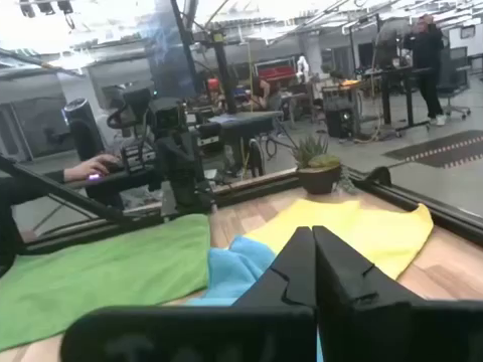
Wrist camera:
Suppose a camera move to centre the yellow towel at (387,234) is too large. Which side of centre will the yellow towel at (387,234) end up on, left or right?
A. left B. right
A
Which side edge, left or right, would the yellow towel at (387,234) leave the frame through if it took the longest horizontal path out?
A. left B. right
A
